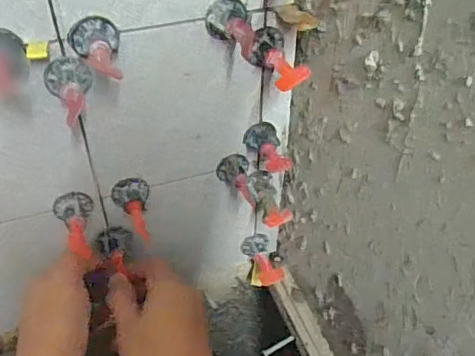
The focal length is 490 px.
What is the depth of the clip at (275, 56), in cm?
37.4
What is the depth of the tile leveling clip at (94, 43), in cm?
32.3
